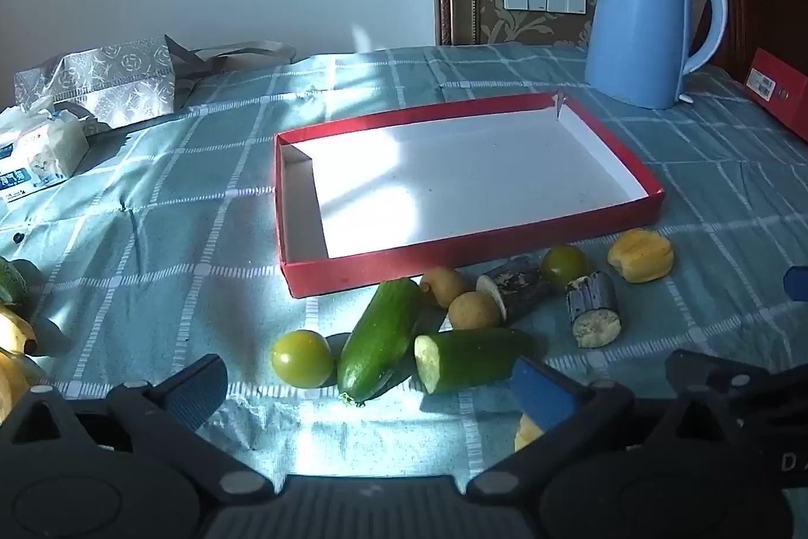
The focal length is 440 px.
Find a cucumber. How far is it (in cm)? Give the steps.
Location: (456, 360)
Opposite edges: (471, 329), (479, 385)
Span in the image = sqrt((479 - 471)**2 + (385 - 329)**2) = 57 px
Real span ~ 3.1 cm
Depth = focal length * real span / span in the image = 440 * 3.1 / 57 = 23.9 cm
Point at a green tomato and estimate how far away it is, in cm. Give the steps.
Location: (301, 357)
Opposite edges: (271, 359), (333, 359)
Span in the image = 333 - 271 = 62 px
Real span ~ 3.5 cm
Depth = focal length * real span / span in the image = 440 * 3.5 / 62 = 24.8 cm
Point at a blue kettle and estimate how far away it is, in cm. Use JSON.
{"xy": [640, 63], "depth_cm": 46.0}
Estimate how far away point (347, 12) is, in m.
0.73
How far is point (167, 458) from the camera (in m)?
0.07
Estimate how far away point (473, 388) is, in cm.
23.6
